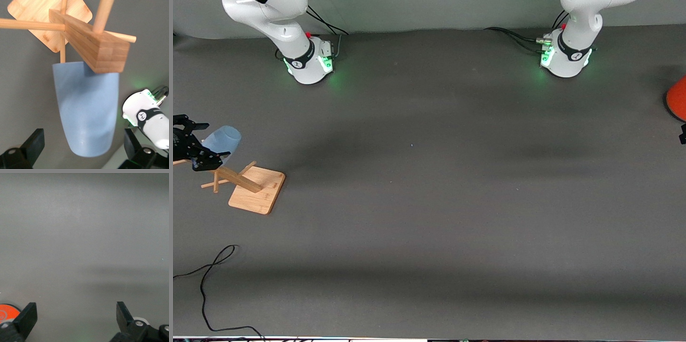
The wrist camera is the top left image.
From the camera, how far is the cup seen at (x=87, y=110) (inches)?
6.1in
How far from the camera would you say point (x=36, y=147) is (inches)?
5.2in
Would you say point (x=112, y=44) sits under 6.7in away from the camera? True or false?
true
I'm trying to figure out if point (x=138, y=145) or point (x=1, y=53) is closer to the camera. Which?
point (x=138, y=145)
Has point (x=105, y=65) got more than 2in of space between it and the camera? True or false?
true
